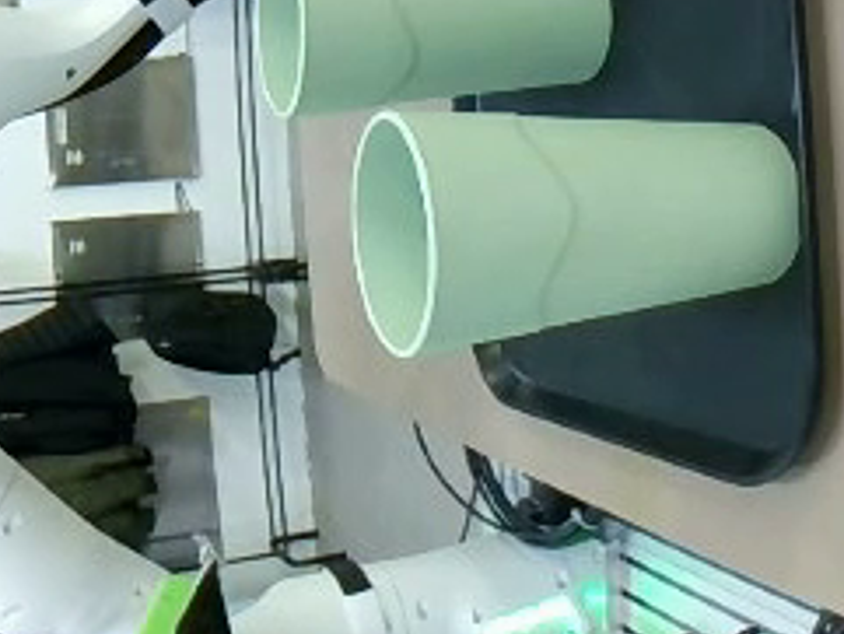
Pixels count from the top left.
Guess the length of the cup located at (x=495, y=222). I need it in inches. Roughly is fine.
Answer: Somewhere around 7in.
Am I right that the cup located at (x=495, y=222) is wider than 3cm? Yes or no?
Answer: Yes.
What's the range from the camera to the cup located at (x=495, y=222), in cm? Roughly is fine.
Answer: Around 42cm.
